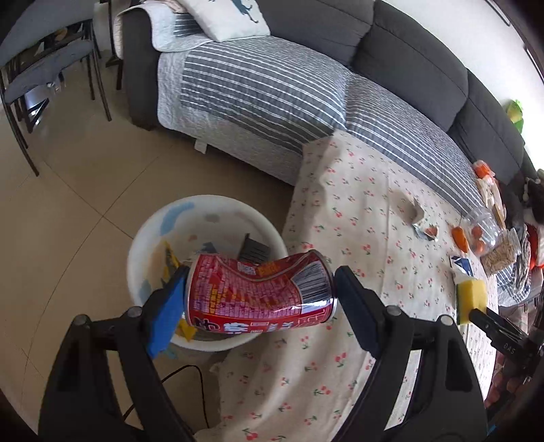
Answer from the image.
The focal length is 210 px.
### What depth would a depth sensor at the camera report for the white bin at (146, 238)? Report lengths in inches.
~8.8 in

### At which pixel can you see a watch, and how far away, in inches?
not in this picture

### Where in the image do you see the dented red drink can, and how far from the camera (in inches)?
(260, 294), 3.9 in

